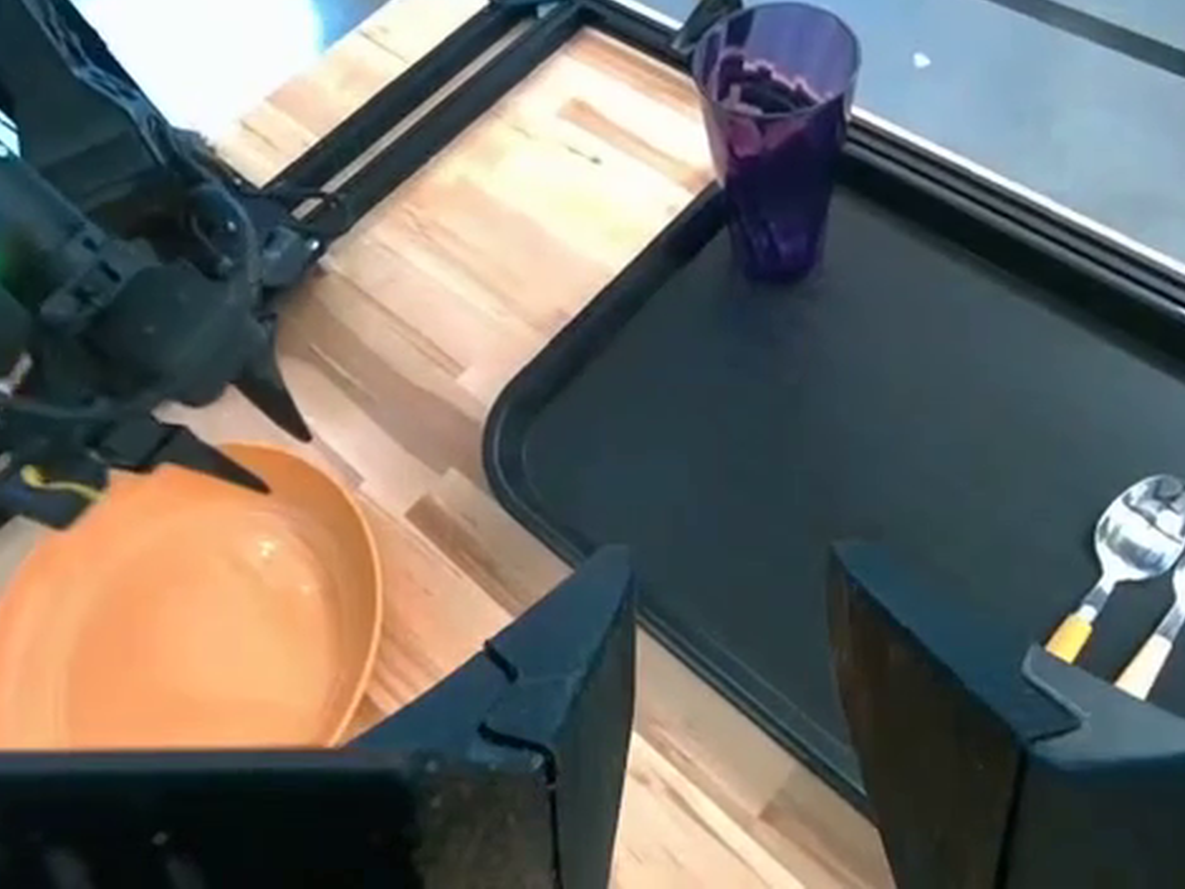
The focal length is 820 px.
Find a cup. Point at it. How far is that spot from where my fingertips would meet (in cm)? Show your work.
Where the fingertips would meet: at (738, 578), depth ≈ 10.9 cm
Cup: at (779, 132), depth ≈ 44.2 cm
Forward = object depth − fingertip depth = 44.2 − 10.9 = 33.3 cm
Right of the fingertips ≈ 5.5 cm
Down from the fingertips ≈ -18.4 cm
Total distance = √(forward² + right² + down²) = √(33.3² + 5.5² + (-18.4)²) = 38.4 cm
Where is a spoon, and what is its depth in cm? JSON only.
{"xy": [1115, 566], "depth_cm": 45.2}
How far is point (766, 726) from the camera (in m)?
0.436
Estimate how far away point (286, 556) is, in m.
0.530
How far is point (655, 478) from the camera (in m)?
0.516
